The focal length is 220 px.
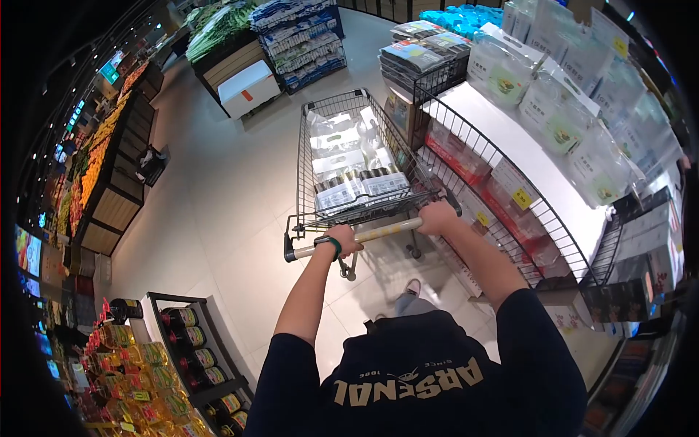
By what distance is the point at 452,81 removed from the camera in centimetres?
65.0

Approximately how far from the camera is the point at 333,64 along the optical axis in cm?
203.9

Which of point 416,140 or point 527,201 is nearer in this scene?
point 527,201

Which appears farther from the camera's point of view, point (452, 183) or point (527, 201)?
point (452, 183)

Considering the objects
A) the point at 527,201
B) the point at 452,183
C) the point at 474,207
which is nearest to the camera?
the point at 527,201

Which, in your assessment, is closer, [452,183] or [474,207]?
[474,207]

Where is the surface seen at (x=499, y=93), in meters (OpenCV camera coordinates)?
(0.481, -0.433, 0.563)

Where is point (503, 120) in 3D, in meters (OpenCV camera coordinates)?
(0.492, -0.337, 0.588)

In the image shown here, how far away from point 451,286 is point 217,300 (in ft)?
5.79

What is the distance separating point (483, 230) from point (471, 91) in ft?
1.85

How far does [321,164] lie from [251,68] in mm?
1732

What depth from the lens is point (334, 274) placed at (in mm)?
1503

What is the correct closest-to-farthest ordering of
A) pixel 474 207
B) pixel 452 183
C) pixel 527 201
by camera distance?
pixel 527 201, pixel 474 207, pixel 452 183

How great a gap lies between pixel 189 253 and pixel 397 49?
2239 mm

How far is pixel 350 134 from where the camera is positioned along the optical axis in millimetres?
1012

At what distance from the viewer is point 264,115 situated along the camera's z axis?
6.601 feet

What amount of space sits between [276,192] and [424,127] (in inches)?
47.51

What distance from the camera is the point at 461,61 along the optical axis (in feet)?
1.91

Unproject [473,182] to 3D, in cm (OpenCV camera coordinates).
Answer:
(44.2, -14.2, 77.0)

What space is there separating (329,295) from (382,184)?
3.041 ft

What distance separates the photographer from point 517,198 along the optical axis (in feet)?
1.65

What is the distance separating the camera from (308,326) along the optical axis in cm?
36.9

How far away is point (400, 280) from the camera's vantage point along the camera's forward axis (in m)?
1.43
